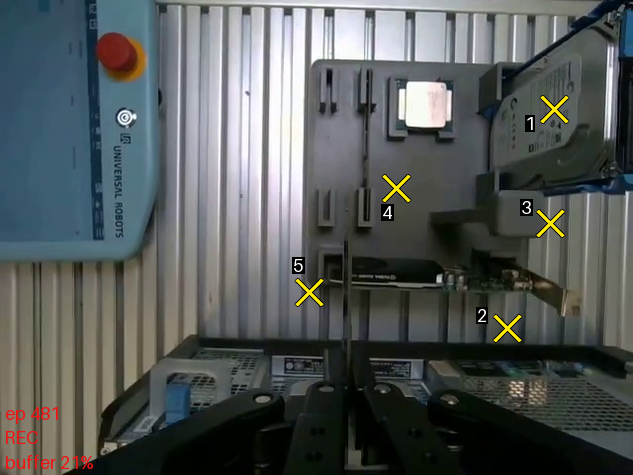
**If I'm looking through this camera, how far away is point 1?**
Roughly 0.275 m.

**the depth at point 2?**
Roughly 0.387 m.

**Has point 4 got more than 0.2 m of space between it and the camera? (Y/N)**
Y.

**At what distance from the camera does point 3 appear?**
Roughly 0.387 m.

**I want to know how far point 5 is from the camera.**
Roughly 0.382 m.

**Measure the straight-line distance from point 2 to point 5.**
Roughly 0.200 m.

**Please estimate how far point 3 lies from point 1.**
Roughly 0.151 m.

